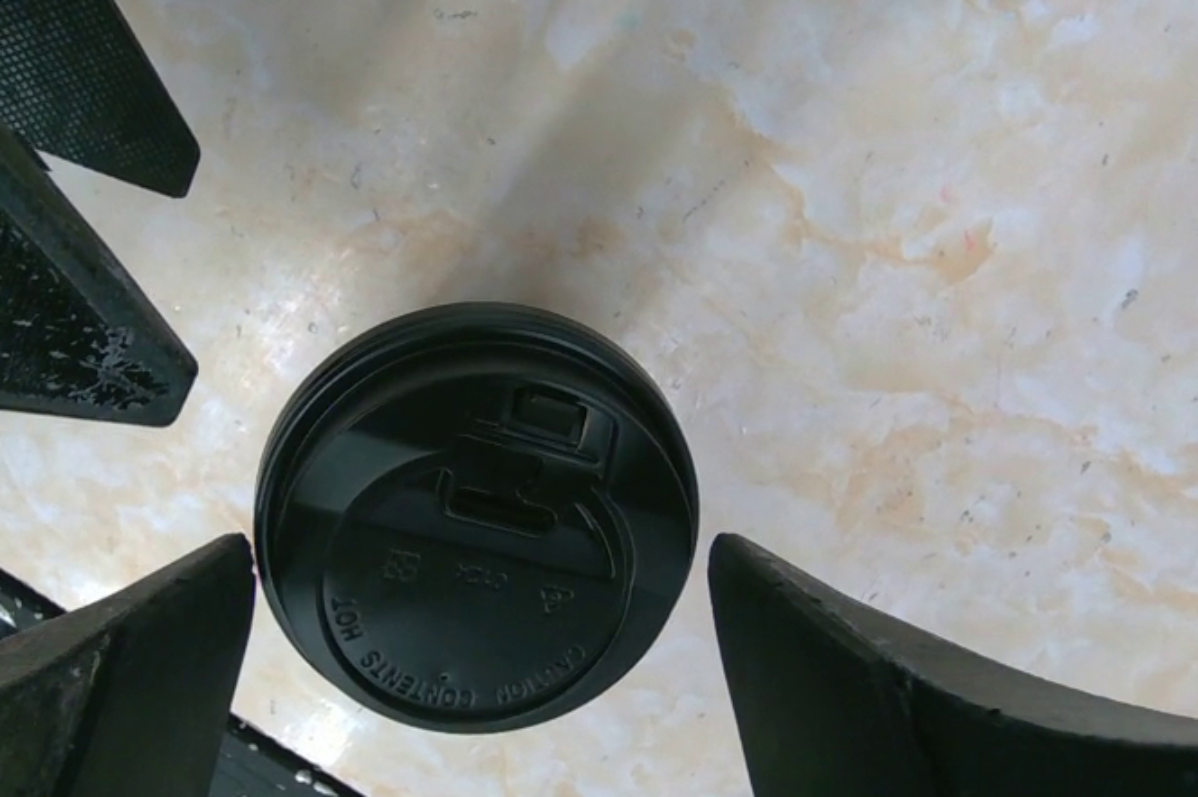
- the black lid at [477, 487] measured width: 80mm
